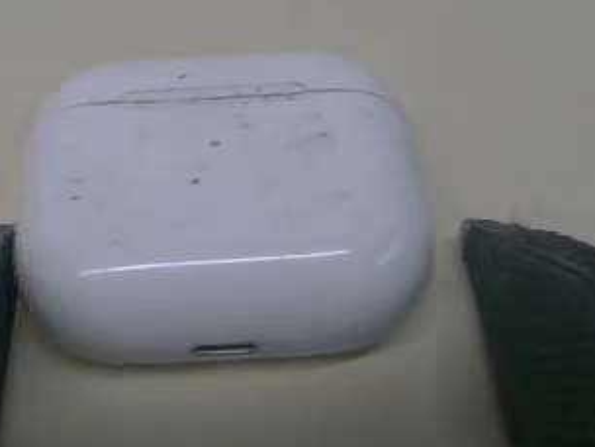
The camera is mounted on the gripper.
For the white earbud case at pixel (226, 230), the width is 5.0 cm.
